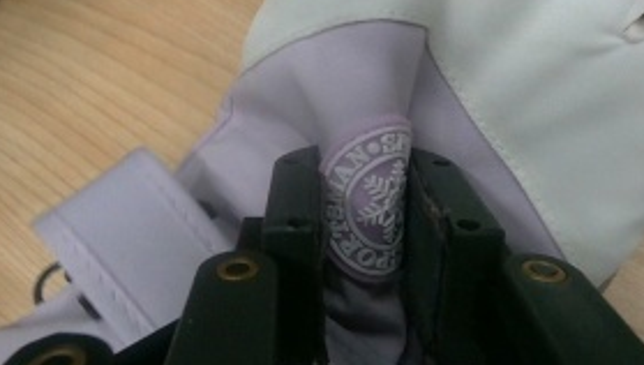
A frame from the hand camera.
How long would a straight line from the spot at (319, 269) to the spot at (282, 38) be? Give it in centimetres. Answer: Estimated: 4.6 cm.
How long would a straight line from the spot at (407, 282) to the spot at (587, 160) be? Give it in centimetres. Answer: Estimated: 5.3 cm.
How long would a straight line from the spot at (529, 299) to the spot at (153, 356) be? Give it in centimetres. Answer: Estimated: 4.8 cm.
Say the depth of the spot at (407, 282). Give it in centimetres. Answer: It's 9.3 cm away.
